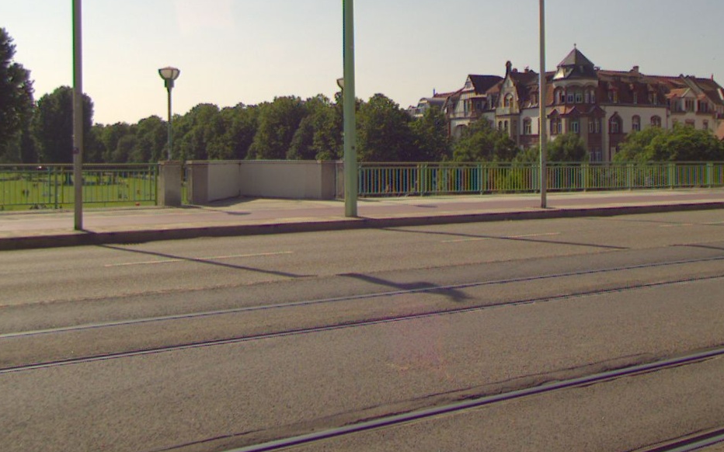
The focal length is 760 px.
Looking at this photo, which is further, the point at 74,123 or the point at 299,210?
the point at 299,210

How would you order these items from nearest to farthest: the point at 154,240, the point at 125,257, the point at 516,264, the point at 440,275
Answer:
the point at 440,275 → the point at 516,264 → the point at 125,257 → the point at 154,240

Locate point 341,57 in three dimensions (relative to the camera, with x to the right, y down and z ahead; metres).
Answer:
(-0.47, -3.66, 16.99)

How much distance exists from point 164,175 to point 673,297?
14709mm

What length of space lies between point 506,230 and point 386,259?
4.75m

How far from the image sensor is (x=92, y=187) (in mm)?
18851

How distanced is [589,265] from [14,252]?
8.37 metres

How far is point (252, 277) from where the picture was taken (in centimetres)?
828

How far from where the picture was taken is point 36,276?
9.14 m

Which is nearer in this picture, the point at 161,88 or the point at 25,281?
the point at 25,281

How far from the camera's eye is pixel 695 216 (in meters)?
17.8

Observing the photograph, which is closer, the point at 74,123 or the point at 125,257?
the point at 125,257

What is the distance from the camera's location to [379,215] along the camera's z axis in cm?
1721

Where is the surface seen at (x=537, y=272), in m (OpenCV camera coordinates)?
(1.97, 0.50, 8.80)

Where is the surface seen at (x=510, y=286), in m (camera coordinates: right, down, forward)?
(1.50, 0.57, 7.90)

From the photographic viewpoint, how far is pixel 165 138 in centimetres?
1964

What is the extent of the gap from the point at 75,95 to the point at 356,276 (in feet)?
27.1

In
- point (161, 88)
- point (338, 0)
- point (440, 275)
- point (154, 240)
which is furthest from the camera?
point (161, 88)

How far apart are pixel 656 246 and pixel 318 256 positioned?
472 cm

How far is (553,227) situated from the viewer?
1493 cm

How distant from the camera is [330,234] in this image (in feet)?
46.2

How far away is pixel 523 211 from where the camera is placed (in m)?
19.5

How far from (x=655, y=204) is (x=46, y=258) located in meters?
17.0
